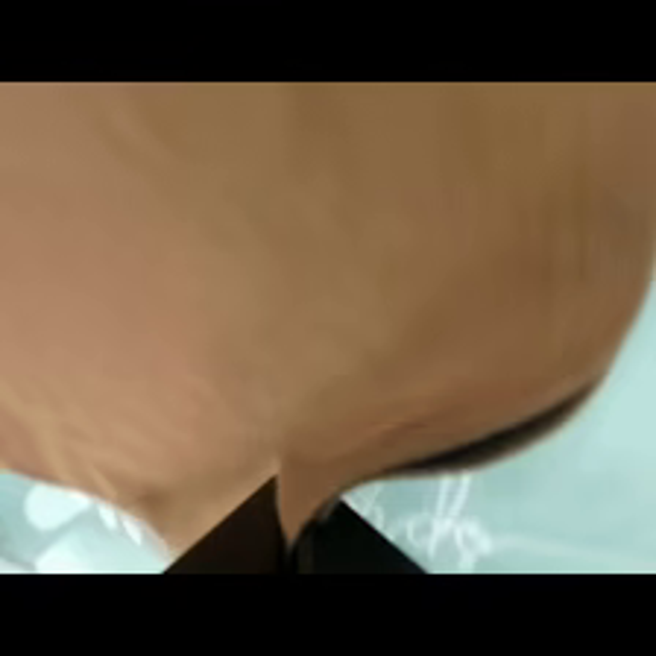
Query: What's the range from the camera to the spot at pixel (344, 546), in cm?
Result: The camera is 14.4 centimetres from the spot at pixel (344, 546).
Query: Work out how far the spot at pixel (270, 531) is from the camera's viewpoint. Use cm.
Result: Around 15.3 centimetres.
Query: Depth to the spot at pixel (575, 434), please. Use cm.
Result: Its depth is about 18.6 centimetres.
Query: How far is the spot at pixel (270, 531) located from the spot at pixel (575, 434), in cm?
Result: About 9.2 centimetres, straight-line.
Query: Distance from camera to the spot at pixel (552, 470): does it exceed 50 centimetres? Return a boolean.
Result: false
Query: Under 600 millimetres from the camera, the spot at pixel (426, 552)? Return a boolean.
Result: true
